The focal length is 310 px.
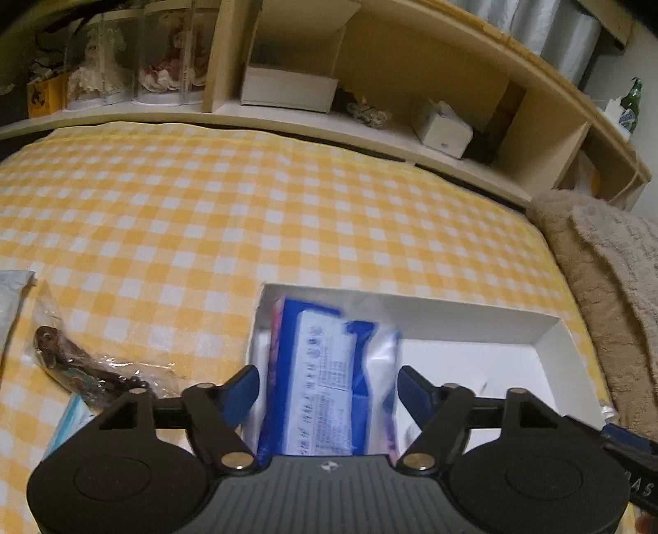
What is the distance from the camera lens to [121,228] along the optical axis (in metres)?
0.25

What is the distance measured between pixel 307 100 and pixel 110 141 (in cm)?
35.9

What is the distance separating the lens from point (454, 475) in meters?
0.05

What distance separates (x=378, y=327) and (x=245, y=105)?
1.627ft

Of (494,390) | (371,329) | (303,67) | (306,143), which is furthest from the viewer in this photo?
(303,67)

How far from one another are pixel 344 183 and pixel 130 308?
11.94 inches

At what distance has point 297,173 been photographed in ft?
1.24

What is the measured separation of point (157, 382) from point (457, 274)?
0.33 m

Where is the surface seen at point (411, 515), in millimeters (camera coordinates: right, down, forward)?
(15, 39, 44)

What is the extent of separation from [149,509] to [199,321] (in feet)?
0.65

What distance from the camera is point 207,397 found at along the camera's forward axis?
9.3 centimetres

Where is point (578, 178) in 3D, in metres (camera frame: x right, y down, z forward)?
(0.672, -0.325, 0.569)

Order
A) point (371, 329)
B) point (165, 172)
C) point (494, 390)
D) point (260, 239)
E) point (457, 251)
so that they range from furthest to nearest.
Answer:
point (457, 251), point (165, 172), point (260, 239), point (494, 390), point (371, 329)

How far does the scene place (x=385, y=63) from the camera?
53.0cm

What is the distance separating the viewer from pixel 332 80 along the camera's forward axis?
0.47 m

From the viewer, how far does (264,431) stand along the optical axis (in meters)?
0.15

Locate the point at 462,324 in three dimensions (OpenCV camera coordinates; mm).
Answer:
(121, 22, 260)

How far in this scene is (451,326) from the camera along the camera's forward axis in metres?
0.26

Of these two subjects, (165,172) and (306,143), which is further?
(306,143)

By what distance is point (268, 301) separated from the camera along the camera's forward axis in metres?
0.20

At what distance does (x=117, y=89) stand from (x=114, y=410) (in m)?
0.67

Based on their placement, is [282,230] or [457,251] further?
[457,251]
